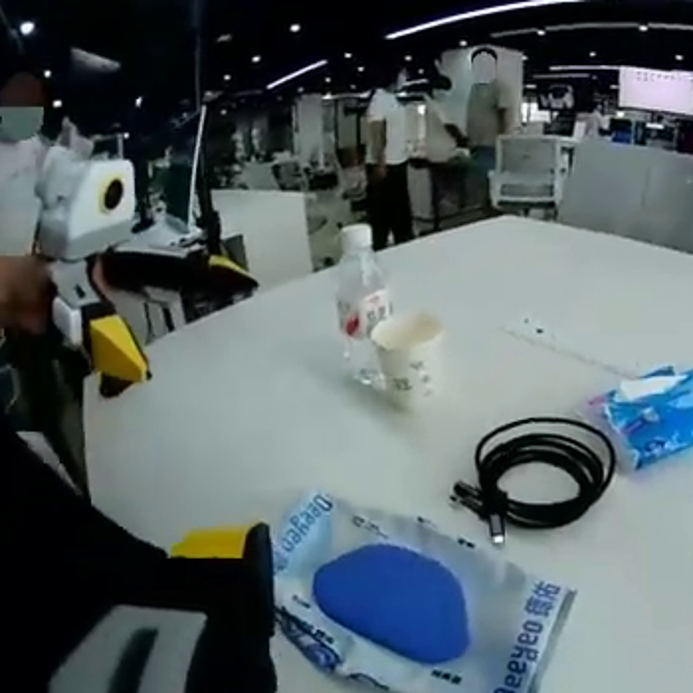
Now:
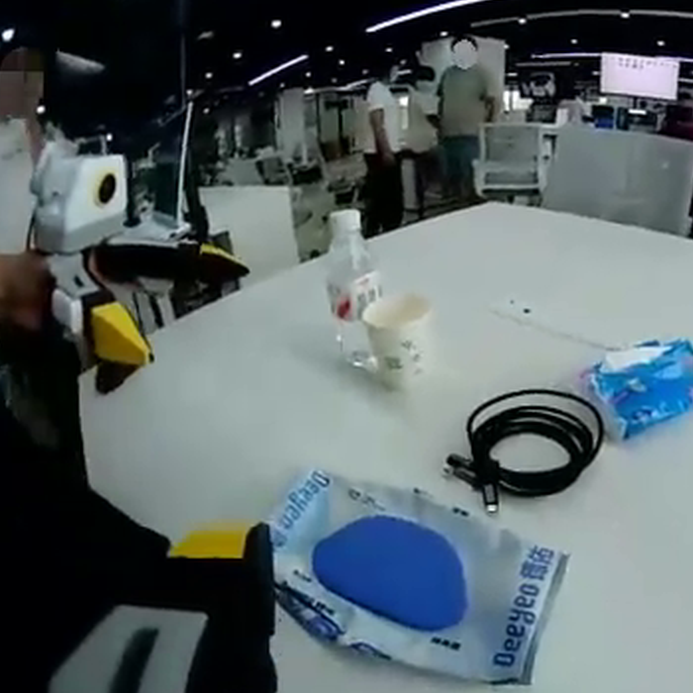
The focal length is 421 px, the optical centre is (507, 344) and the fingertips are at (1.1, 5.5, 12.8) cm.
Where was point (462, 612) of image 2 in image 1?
[464, 646]
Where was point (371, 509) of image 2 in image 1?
[374, 537]
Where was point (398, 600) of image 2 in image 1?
[399, 631]
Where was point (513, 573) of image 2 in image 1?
[518, 608]
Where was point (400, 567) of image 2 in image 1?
[402, 597]
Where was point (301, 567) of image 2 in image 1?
[301, 592]
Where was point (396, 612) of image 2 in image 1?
[397, 643]
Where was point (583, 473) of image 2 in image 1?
[593, 506]
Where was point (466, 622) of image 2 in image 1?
[468, 656]
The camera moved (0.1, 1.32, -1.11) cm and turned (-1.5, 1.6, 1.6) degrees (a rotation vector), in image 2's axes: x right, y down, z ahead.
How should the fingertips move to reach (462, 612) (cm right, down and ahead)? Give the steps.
Match in image 1: (464, 646)
Lens distortion: too large to triangulate
Depth by eye ≈ 22.9 cm
Right of the camera ≈ -2.9 cm
Down from the camera ≈ 17.2 cm
Offset = (right, down, depth) − fingertips = (-2.9, 17.2, 22.9) − (1.1, 5.5, 12.8) = (-4.0, 11.7, 10.1) cm
Would closing now pinch that exact spot? no
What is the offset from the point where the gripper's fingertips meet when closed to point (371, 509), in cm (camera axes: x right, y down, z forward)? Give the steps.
Match in image 1: (374, 537)
Lens distortion: too large to triangulate
Depth by eye ≈ 29.5 cm
Right of the camera ≈ -10.6 cm
Down from the camera ≈ 12.8 cm
Offset = (right, down, depth) − fingertips = (-10.6, 12.8, 29.5) − (1.1, 5.5, 12.8) = (-11.7, 7.3, 16.7) cm
Would closing now pinch that exact spot? no
